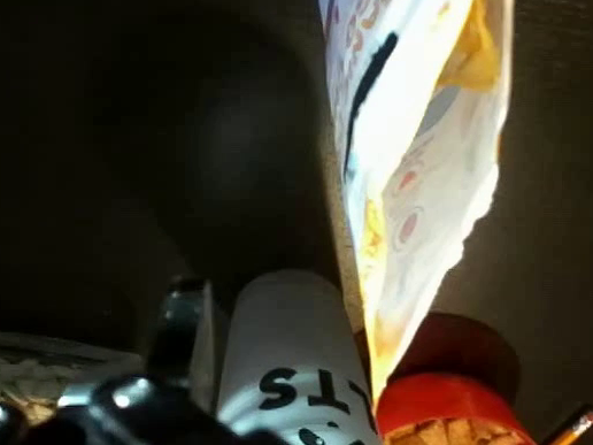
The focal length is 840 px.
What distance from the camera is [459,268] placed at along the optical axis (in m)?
0.453

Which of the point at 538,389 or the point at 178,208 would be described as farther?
the point at 538,389

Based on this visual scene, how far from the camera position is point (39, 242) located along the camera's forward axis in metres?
0.434

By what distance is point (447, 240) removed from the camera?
0.200m

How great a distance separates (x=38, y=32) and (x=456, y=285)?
9.87 inches

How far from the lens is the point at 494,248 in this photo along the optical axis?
0.446m

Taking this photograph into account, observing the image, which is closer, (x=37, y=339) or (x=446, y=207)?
(x=446, y=207)

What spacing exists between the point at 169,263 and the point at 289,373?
119 mm

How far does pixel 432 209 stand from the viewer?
8.08 inches

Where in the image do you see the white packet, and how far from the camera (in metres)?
(398, 85), 0.191 metres

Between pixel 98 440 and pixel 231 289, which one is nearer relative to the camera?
pixel 98 440

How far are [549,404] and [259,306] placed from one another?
0.689ft

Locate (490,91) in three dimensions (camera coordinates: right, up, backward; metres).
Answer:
(0.043, 0.029, -0.187)

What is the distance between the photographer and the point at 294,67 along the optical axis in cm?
38.1

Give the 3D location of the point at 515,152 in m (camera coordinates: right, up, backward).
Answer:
(0.106, 0.034, -0.411)

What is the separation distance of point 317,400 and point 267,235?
0.122 m

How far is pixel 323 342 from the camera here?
0.384 metres

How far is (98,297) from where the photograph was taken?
45.8 cm
